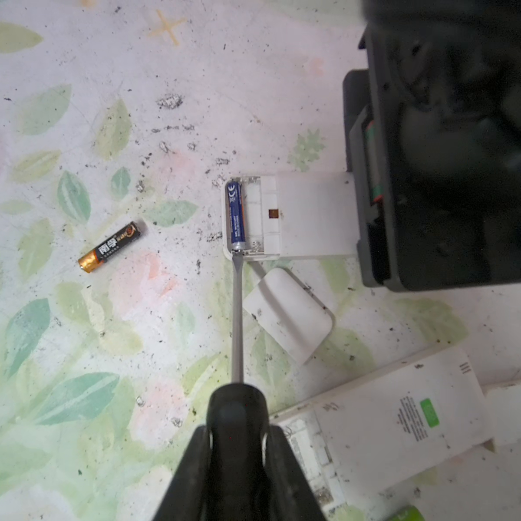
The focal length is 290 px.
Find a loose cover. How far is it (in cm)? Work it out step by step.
Pixel: (289, 311)
Endpoints: (259, 281), (321, 343)
Size in pixels = sqrt((321 - 259)**2 + (343 - 281)**2) = 88 px
True size ~ 5.4 cm
Distance = focal length * true size / size in pixels = 290 * 5.4 / 88 = 17.8 cm
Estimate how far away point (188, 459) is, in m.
0.069
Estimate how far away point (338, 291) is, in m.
0.201
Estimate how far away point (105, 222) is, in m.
0.198
